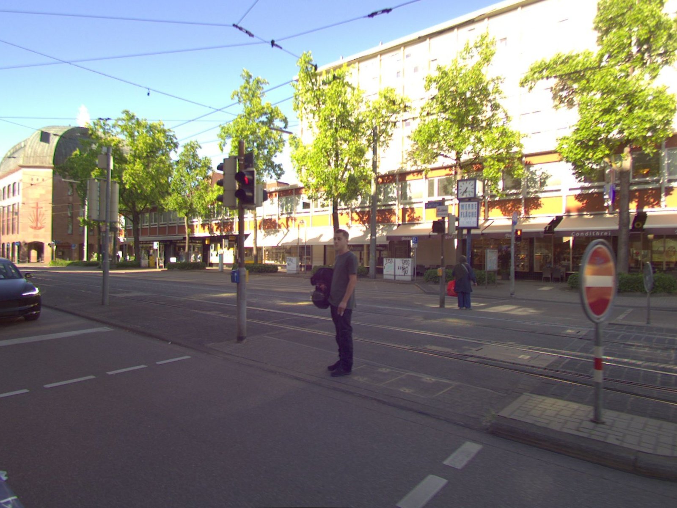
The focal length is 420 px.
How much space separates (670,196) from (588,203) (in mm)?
3545

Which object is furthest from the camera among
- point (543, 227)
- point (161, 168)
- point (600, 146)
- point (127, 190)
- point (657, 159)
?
point (161, 168)

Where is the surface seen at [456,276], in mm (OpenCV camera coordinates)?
(3470, 638, 12822)

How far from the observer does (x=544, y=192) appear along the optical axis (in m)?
32.0

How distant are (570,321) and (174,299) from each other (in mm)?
10925

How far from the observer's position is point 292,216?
4018cm

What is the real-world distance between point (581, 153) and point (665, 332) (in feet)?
46.8

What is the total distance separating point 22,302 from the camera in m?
8.39

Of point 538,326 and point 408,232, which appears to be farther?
point 408,232

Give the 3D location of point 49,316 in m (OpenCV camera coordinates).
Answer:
(-6.81, 1.42, 9.48)

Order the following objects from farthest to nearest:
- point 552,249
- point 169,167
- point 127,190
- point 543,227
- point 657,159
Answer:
point 169,167
point 127,190
point 552,249
point 657,159
point 543,227

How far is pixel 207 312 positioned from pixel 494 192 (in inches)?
917

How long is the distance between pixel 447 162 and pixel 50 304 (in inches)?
1009

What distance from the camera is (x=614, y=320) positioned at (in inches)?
434

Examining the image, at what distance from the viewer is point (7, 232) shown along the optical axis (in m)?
75.2

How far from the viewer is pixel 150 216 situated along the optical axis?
5592cm

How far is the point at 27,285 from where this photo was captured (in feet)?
28.5

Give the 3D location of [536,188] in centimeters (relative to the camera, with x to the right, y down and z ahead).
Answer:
(1213, -394, 2696)

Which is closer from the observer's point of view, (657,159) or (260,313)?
(260,313)

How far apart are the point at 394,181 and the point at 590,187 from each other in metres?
13.2

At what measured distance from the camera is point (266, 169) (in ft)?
128

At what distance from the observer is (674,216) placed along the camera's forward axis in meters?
22.1

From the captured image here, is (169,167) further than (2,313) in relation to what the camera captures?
Yes
